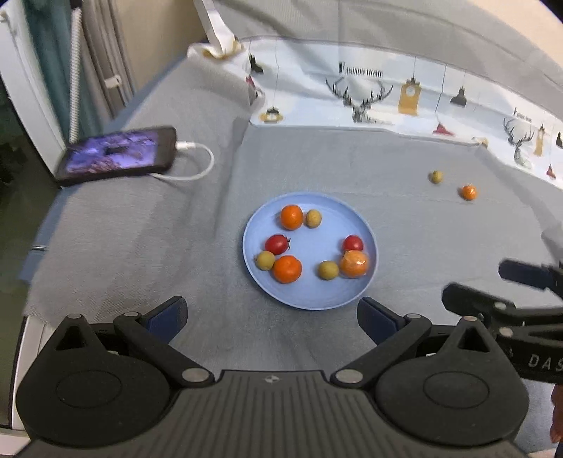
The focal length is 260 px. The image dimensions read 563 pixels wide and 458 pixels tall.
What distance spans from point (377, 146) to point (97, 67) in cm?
81.5

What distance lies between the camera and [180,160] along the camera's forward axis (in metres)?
0.29

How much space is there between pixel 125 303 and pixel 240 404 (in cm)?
19.4

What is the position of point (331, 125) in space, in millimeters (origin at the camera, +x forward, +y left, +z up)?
(577, -135, 263)

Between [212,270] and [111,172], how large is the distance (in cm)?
17.6

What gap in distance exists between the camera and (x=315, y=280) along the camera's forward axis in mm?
357

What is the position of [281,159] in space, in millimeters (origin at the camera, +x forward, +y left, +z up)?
(502, -13, 151)

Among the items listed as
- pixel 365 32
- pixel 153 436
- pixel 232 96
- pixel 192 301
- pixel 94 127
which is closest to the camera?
pixel 153 436

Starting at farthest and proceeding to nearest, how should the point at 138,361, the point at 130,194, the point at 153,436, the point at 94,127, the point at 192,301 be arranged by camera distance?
the point at 94,127
the point at 192,301
the point at 130,194
the point at 138,361
the point at 153,436

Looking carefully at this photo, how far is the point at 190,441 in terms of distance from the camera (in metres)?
0.04

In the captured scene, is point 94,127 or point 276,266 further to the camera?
point 94,127

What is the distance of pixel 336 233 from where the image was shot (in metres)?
0.40

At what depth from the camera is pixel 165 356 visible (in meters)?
0.07

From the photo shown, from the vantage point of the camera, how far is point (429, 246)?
0.40 m

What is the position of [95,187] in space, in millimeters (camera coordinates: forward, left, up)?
(233, 195, 53)

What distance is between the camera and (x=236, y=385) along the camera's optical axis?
56mm

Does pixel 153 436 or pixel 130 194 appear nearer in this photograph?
pixel 153 436

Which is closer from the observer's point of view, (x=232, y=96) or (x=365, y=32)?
(x=232, y=96)

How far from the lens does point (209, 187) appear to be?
345 mm

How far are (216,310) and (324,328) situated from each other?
141 millimetres

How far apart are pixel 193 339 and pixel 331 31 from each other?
682 mm

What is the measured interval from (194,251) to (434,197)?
0.46 meters

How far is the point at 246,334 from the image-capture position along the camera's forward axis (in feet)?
1.03
